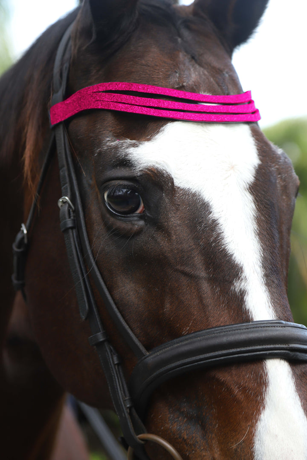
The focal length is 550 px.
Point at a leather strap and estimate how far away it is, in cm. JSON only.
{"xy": [80, 270], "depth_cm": 67.6}
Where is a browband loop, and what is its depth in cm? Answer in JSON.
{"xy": [157, 105], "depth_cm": 64.7}
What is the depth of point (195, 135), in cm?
63.5
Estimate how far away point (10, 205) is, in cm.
84.0
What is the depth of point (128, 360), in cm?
64.8
